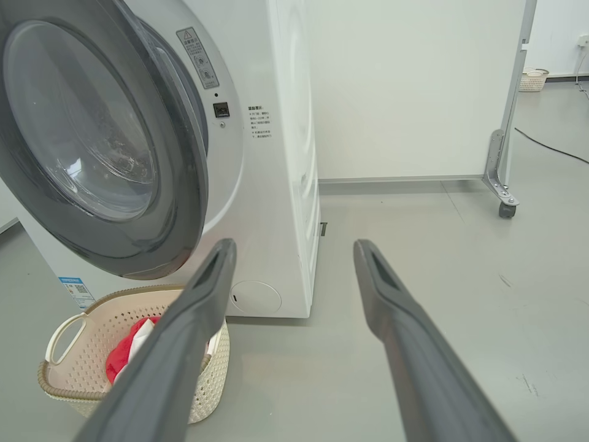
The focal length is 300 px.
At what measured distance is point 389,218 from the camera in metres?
0.988

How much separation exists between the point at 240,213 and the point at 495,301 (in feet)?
1.897

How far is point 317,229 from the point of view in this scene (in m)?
0.862

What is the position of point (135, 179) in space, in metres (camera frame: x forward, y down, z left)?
(0.527, -0.074, 0.284)

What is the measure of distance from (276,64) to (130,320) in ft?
1.813

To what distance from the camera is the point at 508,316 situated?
0.627m

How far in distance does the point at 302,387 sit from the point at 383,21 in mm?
906

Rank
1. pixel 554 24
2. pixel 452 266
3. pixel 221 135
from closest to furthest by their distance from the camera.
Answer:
pixel 221 135
pixel 452 266
pixel 554 24

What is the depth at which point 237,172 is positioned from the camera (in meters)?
0.476

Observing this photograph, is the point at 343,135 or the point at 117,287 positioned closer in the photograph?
the point at 117,287

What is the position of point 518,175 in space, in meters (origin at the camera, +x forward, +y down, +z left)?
(1.159, -0.170, -0.846)

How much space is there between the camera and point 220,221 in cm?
51.6

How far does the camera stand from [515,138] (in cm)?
148.4

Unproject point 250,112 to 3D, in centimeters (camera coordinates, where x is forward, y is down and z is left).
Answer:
(40.7, -14.8, 6.0)

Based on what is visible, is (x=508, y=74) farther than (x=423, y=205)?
No

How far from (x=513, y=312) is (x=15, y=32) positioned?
0.977 metres

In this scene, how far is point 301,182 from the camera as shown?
54.5cm

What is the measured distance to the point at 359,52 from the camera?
2.832 feet

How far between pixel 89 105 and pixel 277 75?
326 mm

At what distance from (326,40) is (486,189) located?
0.749m

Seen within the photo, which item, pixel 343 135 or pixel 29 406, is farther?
pixel 343 135

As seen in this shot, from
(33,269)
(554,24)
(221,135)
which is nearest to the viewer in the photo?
(221,135)

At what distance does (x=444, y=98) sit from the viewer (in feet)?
2.975
